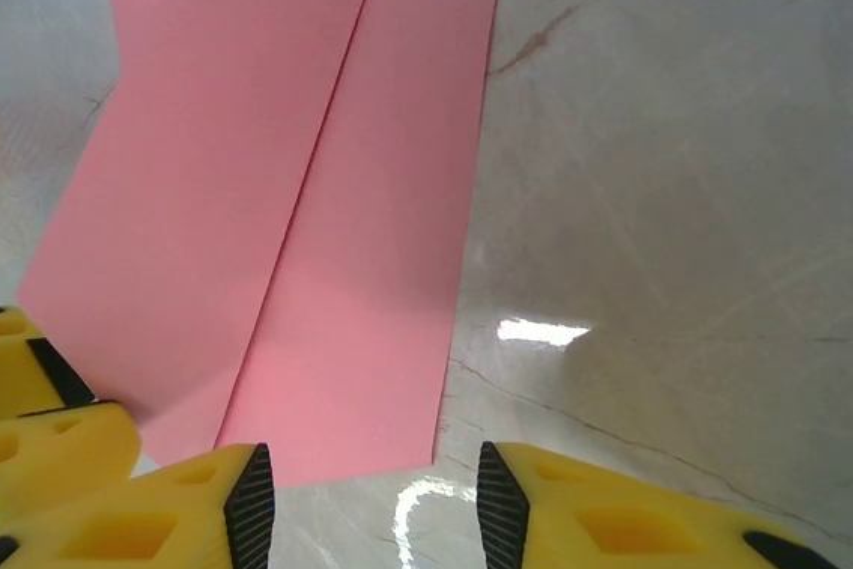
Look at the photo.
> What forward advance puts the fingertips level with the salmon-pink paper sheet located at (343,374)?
~3.8 cm
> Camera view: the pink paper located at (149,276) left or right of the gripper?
left
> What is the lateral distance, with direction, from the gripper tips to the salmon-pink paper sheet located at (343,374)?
0.6 cm to the left
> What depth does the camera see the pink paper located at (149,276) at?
~14.1 cm
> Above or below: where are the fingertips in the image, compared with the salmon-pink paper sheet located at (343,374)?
below
